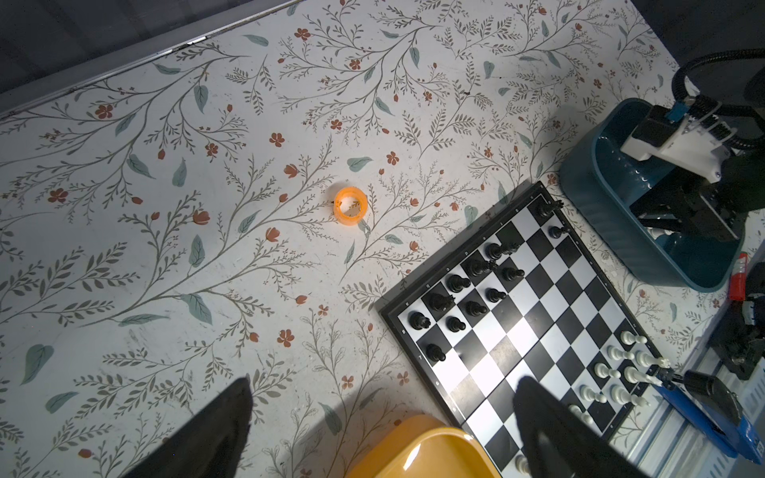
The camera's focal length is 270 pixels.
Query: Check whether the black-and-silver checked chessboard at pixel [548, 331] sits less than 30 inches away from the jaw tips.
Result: yep
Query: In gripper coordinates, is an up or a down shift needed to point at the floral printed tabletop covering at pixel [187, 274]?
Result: down
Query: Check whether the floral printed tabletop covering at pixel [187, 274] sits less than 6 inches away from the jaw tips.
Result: nope
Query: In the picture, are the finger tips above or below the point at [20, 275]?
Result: below
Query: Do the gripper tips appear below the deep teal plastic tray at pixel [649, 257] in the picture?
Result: yep
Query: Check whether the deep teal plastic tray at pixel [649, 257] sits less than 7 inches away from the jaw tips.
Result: nope
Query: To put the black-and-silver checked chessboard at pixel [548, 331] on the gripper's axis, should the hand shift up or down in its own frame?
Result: down
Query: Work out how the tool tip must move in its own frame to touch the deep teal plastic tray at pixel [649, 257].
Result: 13.9 inches to the right / 3.6 inches down / 9.4 inches forward
